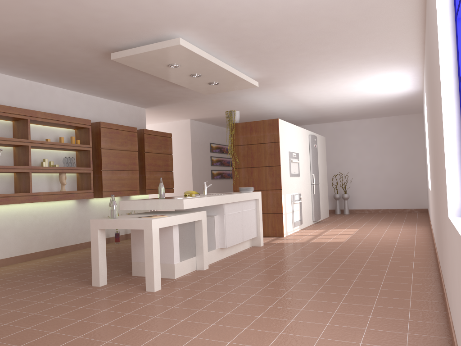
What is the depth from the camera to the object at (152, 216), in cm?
389.7
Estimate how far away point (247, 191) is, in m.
5.834
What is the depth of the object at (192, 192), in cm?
492.8
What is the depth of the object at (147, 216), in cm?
389.5
